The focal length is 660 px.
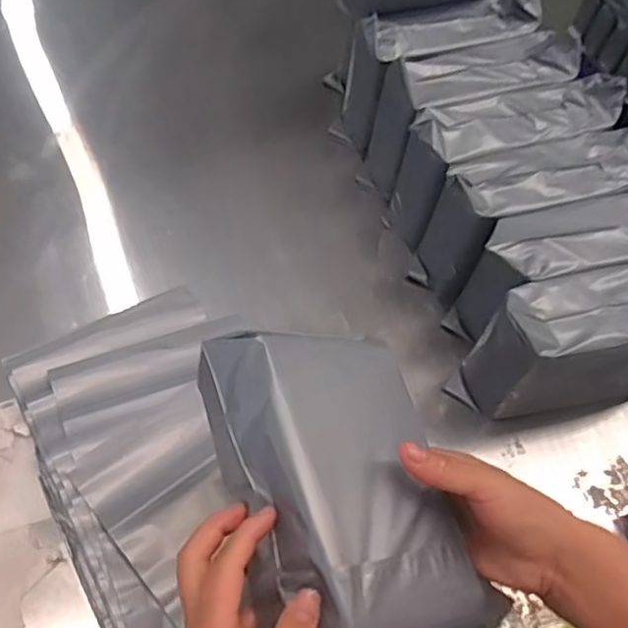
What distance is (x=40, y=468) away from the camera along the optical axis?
579 mm

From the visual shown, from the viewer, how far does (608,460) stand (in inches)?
26.03

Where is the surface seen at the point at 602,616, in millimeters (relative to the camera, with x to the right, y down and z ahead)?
(167, 177, 382)

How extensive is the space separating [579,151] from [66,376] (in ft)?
1.837

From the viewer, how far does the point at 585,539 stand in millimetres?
387

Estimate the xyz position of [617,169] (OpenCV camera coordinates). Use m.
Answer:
(0.294, -0.135, 0.706)

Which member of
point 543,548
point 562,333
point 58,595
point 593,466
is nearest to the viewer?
point 543,548

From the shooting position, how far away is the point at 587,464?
25.82 inches

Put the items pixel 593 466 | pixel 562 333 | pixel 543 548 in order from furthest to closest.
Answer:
pixel 593 466
pixel 562 333
pixel 543 548

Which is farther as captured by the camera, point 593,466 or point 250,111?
point 250,111

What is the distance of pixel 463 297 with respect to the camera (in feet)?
2.392

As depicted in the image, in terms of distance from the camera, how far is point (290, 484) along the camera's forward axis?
1.228ft

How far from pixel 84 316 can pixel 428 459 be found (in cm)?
44.6

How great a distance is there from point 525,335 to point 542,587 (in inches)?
9.10

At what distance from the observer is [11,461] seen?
0.591 meters

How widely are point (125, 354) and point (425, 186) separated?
361 mm

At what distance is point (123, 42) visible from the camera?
2.984 feet

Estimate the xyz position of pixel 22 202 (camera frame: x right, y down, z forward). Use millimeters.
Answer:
(-344, -127, 771)

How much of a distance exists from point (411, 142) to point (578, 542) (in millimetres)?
459

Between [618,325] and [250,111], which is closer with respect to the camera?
[618,325]

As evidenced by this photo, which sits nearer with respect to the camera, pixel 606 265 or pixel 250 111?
pixel 606 265

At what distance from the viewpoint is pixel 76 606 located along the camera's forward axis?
0.522 meters

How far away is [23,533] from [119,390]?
163 mm
